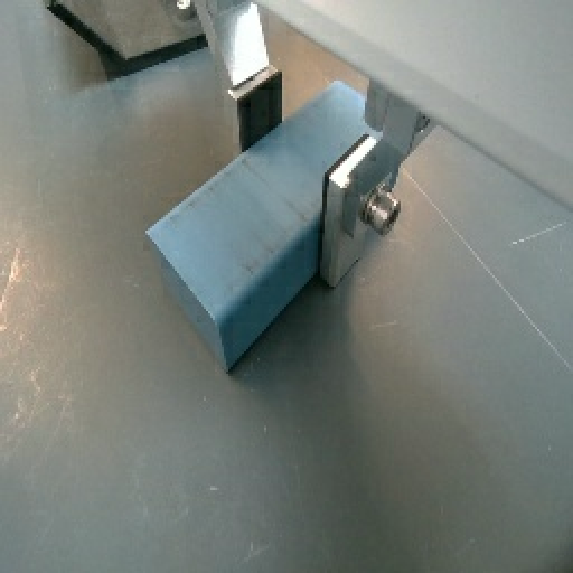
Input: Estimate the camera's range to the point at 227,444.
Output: 0.111 metres
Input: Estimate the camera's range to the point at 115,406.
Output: 0.117 metres
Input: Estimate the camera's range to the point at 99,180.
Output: 0.167 metres
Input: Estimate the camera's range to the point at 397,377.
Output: 0.121 metres
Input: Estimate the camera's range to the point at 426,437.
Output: 0.111 metres
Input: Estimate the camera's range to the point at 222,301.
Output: 0.115 metres
